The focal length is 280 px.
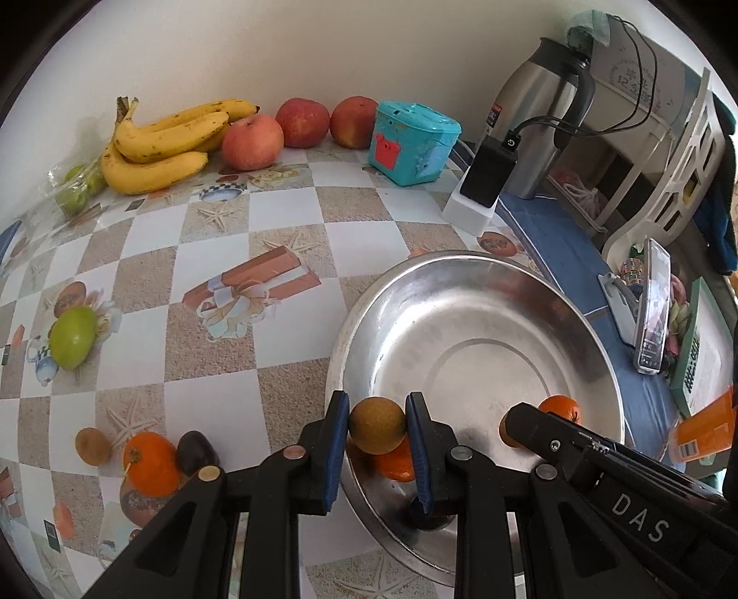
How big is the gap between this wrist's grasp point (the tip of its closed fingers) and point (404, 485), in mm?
61

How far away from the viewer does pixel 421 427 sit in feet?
0.31

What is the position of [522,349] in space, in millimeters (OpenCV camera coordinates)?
(121, 21, 208)

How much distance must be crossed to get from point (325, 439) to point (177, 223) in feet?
0.80

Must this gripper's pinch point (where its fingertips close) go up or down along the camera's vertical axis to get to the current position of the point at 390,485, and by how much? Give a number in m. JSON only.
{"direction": "down", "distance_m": 0.055}

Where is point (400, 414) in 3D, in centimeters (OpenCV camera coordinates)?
(1.1, 3.8, 11.5)

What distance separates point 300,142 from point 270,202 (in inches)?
5.06

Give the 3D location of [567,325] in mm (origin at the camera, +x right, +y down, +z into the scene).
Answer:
(169, 1, 206)

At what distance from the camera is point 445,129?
23.7cm

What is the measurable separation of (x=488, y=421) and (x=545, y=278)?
18.5cm

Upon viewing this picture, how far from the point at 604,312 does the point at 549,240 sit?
0.395 feet

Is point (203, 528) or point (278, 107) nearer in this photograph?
point (203, 528)

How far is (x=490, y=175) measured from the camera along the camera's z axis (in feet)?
0.74

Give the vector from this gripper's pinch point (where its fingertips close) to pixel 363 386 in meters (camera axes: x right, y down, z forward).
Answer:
(-0.006, 0.001, 0.029)

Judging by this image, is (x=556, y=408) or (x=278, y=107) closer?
(x=556, y=408)

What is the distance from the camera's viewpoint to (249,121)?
230mm

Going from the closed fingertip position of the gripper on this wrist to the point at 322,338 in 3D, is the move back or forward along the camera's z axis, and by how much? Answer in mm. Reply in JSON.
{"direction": "forward", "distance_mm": 51}

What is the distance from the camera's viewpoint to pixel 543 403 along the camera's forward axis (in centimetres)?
16.6

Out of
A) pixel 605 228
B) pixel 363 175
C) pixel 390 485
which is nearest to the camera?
pixel 390 485

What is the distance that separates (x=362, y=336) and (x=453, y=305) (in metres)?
0.09

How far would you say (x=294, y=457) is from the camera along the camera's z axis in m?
0.08

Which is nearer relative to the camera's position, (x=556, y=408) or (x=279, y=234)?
(x=556, y=408)

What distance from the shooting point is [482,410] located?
0.581 feet

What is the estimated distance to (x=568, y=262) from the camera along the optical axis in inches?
11.71

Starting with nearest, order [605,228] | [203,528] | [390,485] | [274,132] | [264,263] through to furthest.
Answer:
[203,528] → [390,485] → [264,263] → [274,132] → [605,228]

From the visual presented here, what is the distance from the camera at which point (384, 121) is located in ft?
0.81

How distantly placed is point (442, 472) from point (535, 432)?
63 millimetres
